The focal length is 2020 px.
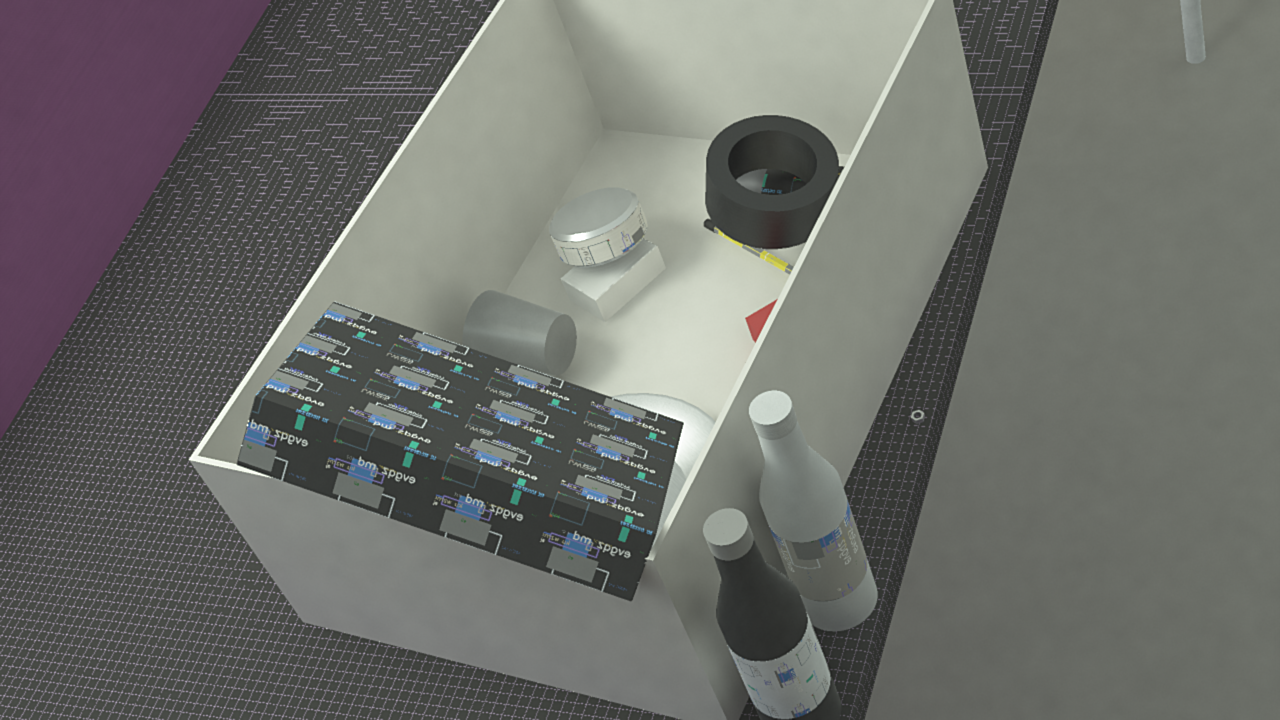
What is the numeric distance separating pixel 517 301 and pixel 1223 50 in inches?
64.62

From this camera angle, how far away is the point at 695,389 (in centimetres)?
172.4

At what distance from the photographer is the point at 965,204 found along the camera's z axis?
1.769 meters

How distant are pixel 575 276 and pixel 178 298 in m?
0.443

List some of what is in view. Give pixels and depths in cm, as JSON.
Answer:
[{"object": "cup", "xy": [520, 332], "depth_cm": 173.4}]

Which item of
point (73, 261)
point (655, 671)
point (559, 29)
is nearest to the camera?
point (655, 671)

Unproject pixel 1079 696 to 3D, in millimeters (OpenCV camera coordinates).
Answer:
(515, 395, 2364)

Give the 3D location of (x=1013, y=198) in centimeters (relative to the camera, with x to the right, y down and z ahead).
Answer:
(54.3, -23.5, 293.0)

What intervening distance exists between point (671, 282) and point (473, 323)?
19.0cm

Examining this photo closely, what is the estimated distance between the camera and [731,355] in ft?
5.702

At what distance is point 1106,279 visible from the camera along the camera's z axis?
277.8cm

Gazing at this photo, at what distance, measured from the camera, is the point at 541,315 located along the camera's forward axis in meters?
1.739

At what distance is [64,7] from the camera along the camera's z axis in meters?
1.987

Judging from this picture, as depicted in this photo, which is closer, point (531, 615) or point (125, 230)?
point (531, 615)

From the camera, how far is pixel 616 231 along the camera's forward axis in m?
1.775

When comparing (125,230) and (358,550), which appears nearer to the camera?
(358,550)

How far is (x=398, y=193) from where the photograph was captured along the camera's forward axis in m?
1.700

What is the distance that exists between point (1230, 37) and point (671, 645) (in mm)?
1947
